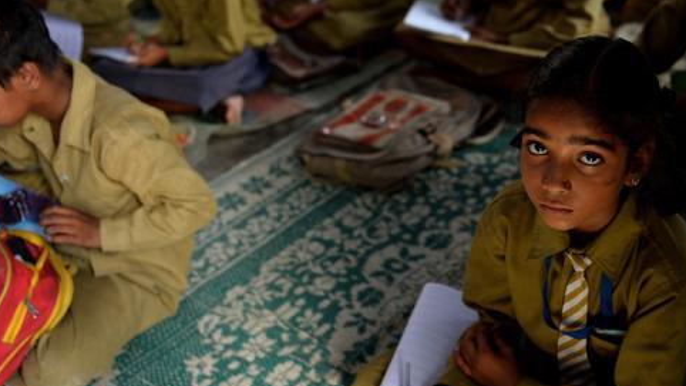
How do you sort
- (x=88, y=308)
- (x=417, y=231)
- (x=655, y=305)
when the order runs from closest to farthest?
(x=655, y=305) → (x=88, y=308) → (x=417, y=231)

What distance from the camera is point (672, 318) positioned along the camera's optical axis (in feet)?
4.63

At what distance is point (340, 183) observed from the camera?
9.38 feet

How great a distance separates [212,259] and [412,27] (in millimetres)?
1474

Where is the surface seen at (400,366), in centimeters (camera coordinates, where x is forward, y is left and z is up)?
(184, -14, -42)

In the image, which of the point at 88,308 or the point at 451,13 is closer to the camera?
the point at 88,308

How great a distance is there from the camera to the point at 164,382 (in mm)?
2066

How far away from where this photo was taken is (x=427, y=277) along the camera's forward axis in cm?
239

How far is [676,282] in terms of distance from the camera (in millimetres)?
1404

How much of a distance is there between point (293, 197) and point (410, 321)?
921 millimetres

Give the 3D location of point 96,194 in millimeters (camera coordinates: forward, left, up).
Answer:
(2006, 645, -4)

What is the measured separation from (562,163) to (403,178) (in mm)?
1444

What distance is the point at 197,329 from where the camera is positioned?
2.23 m

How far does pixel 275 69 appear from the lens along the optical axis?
3577mm

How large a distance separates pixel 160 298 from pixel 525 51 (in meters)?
1.81

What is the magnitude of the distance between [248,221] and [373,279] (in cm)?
53

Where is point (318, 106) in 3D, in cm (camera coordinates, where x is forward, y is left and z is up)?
(339, 11, 38)

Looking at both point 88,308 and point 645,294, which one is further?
point 88,308

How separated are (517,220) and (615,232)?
0.71ft

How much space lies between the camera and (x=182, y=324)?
2.25 metres

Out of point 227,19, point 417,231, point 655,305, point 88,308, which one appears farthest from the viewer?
point 227,19

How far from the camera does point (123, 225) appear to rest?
195cm
